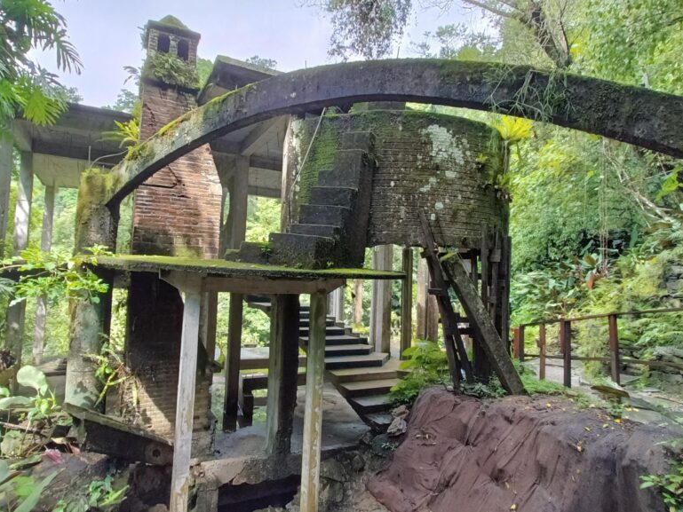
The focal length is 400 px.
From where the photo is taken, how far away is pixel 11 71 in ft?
13.4

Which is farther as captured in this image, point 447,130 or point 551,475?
point 447,130

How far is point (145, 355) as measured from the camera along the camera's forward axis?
5119 millimetres

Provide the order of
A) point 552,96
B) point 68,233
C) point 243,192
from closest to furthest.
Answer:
1. point 552,96
2. point 243,192
3. point 68,233

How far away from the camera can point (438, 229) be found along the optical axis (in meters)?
4.91

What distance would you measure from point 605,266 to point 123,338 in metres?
9.20

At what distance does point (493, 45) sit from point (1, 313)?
29.2 ft

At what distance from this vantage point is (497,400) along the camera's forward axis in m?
4.54

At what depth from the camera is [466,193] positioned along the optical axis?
16.6 feet

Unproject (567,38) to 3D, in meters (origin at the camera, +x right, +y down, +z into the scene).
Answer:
(3.02, -2.94, 5.71)

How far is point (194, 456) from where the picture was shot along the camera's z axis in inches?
195

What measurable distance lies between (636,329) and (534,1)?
5166 mm

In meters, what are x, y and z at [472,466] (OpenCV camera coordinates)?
(1.34, 2.18, 4.31)

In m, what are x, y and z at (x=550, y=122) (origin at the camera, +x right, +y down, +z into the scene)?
(1.27, -0.81, 2.58)

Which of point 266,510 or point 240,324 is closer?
point 266,510

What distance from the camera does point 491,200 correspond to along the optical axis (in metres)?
5.26

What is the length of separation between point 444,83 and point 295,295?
3232 millimetres

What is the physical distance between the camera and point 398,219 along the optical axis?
15.8 ft

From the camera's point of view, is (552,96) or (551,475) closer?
(552,96)

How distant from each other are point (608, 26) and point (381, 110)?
2.24 metres

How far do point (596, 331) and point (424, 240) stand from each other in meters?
4.15

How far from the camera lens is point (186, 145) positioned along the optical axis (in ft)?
12.9

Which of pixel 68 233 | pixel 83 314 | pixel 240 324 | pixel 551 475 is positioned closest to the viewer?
pixel 551 475
